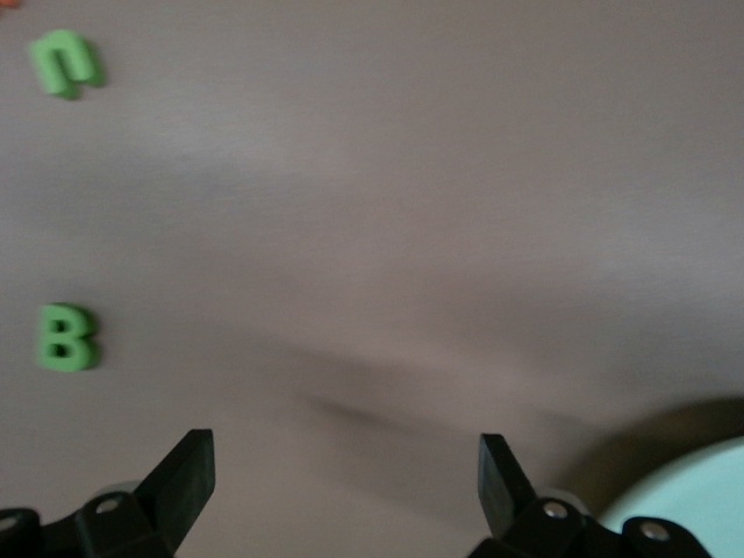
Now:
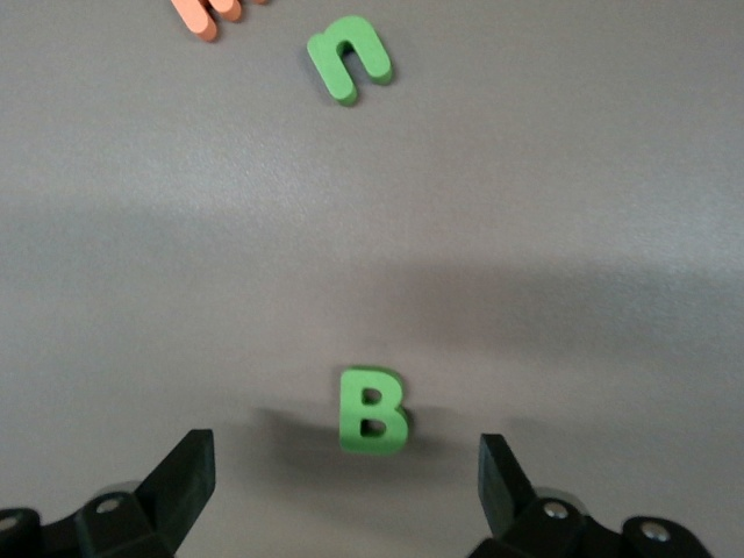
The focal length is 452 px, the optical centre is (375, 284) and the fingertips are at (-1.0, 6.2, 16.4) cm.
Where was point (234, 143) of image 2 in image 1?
out of view
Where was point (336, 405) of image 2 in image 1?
[32, 328]
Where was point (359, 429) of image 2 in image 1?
[51, 350]
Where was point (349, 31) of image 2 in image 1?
[62, 43]
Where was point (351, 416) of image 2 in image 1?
[44, 339]
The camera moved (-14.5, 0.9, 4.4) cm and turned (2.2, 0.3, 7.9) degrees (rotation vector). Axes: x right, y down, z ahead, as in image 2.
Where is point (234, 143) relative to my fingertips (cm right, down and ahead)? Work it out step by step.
In image 1: out of view, so can't triangulate
Depth by eye: about 16.7 cm
Right of the camera = (x - centre x) * depth / focal length = (234 - 375) * 16.7 / 452 = -5.2 cm
Down from the camera = (y - centre y) * depth / focal length = (143 - 284) * 16.7 / 452 = -5.2 cm
From the fingertips = (right, down, depth) - fingertips = (-5.2, -5.2, 16.7) - (-1.0, 6.2, 16.4) = (-4.2, -11.4, 0.3) cm
Between the fingers? no
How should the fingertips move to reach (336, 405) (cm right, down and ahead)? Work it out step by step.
In image 1: (32, 328)
Lens distortion: small
Without the rotation = (32, 328) rotated by (-2.2, -0.3, -7.9) degrees = (37, 393)
Shift in x = 37 - 336 = -299 px
Pixels from centre = 37 - 375 = -338 px
Depth = (focal length * move right - pixels from centre * move ahead) / shift = (452 * (-14.5) - (-338) * 4.4) / (-299) = (-6554 - (-1487.2)) / (-299) = -5066.8 / (-299) = 16.9 cm
Right of the camera = (x - centre x) * depth / focal length = (336 - 375) * 16.9 / 452 = -1.5 cm
Down from the camera = (y - centre y) * depth / focal length = (405 - 284) * 16.9 / 452 = 4.5 cm
From the fingertips = (right, down, depth) - fingertips = (-1.5, 4.5, 16.9) - (-1.0, 6.2, 16.4) = (-0.5, -1.7, 0.5) cm
Between the fingers? maybe
